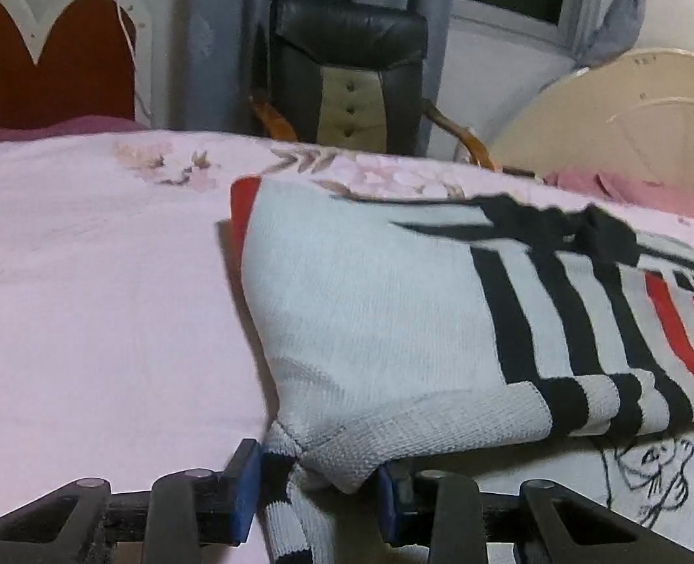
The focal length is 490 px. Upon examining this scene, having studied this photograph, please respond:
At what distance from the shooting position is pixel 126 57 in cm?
129.1

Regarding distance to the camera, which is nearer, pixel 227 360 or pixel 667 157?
pixel 227 360

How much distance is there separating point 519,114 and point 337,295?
1.668 metres

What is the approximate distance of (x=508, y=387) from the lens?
0.505ft

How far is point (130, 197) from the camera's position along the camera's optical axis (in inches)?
11.71

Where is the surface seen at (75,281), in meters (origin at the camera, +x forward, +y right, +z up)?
(0.214, -0.131, 0.003)

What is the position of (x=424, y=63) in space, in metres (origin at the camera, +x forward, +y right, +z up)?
(1.361, 0.234, 0.652)

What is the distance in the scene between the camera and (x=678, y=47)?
1.484 meters

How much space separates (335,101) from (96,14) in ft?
2.610

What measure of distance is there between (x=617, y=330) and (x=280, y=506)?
0.646ft

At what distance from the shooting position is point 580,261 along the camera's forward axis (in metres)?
0.280

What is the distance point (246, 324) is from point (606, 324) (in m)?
0.183

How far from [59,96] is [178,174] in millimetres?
1330

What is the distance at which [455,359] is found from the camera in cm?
19.4

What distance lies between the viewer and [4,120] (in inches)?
49.62

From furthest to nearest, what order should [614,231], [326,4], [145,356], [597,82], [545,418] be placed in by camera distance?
[597,82], [326,4], [614,231], [145,356], [545,418]

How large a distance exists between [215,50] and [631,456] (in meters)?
1.439

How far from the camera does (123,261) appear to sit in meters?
0.235

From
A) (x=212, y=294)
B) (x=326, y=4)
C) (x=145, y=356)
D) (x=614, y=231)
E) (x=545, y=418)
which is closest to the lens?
(x=545, y=418)

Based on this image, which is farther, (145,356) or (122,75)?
(122,75)

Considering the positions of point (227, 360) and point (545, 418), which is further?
point (227, 360)

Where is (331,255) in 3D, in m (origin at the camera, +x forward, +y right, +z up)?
(0.224, -0.007, 0.012)

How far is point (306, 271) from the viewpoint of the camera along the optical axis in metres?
0.211
